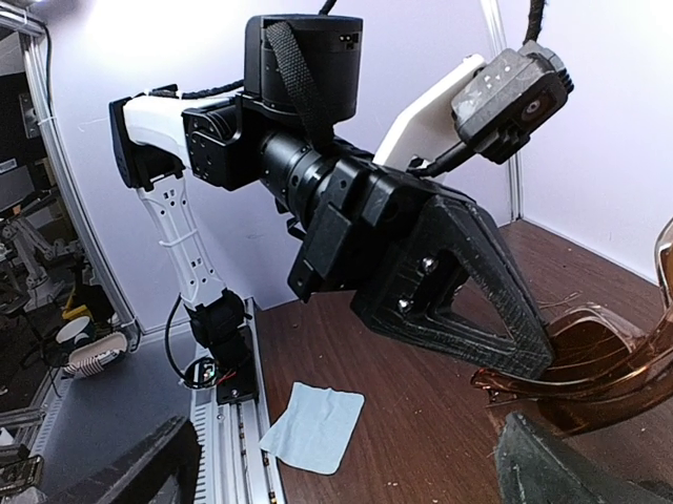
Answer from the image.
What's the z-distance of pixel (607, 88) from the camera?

50 cm

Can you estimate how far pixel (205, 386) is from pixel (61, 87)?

64 cm

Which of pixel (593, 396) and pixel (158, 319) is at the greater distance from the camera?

pixel (158, 319)

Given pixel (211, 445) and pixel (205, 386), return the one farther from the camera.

pixel (205, 386)

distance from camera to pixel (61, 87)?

51 cm

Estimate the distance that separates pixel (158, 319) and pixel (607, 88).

107 cm

